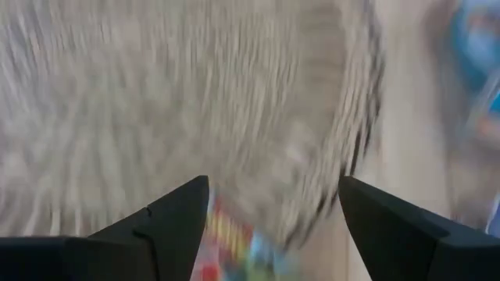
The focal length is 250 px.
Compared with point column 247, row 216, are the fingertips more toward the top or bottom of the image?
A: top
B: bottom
A

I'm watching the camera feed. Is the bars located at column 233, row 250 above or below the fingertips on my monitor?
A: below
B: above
A

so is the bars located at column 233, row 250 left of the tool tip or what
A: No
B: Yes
B

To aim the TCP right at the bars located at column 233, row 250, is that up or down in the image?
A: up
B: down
B

